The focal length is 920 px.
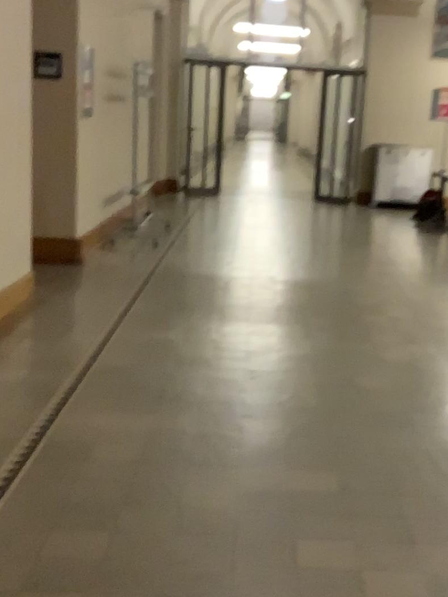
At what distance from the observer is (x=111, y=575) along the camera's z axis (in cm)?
271

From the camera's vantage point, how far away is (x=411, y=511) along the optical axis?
3232mm

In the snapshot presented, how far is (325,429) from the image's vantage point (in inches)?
158

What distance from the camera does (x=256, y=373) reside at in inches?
187

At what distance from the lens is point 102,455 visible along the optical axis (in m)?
3.61

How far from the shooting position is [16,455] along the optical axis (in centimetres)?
355

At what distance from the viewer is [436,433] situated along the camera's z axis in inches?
158

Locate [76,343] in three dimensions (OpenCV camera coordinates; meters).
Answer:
(-0.80, 0.25, 5.06)

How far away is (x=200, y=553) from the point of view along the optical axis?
9.39ft

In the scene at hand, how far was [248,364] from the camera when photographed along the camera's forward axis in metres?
4.87
